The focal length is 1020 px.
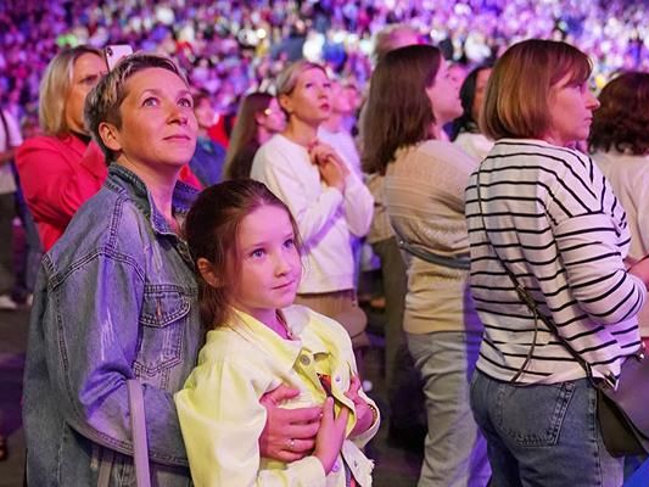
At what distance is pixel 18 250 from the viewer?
9787mm

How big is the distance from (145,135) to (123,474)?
0.58 m

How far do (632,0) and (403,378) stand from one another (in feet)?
72.8

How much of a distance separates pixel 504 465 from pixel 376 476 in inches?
65.8

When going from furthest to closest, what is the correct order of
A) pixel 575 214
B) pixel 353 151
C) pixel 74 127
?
1. pixel 353 151
2. pixel 74 127
3. pixel 575 214

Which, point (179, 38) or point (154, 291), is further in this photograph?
point (179, 38)

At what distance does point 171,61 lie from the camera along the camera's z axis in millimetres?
1898

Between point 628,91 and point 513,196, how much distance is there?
1.03 metres

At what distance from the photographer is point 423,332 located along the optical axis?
10.5 feet

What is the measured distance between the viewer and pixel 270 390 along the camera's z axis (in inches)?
66.6

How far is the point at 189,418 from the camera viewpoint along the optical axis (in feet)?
5.34

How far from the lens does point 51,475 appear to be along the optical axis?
1732 mm

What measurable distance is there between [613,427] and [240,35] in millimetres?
17160

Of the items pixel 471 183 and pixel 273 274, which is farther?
pixel 471 183

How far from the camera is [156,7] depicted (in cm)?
1834

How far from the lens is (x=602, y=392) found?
222 centimetres

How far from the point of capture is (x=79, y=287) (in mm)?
1624

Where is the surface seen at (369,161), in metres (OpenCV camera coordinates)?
(0.15, -0.27, 3.42)

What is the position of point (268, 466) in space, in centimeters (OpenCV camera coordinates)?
(-9, 37, 170)

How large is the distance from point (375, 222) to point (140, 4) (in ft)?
47.9

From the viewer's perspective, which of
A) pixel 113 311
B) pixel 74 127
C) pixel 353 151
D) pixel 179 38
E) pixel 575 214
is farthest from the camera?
pixel 179 38

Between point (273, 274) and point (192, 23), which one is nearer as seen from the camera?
point (273, 274)

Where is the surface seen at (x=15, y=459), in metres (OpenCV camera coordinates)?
(-1.32, 0.93, 4.34)
